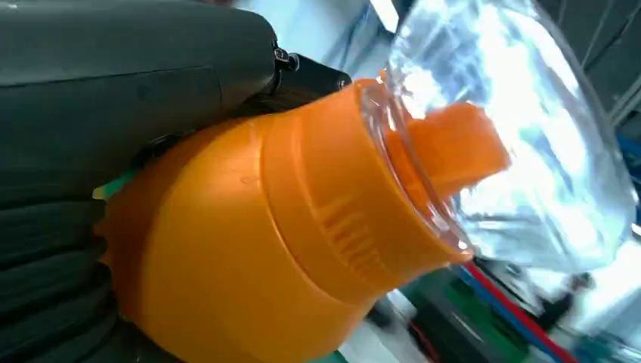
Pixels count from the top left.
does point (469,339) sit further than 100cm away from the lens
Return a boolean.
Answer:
false
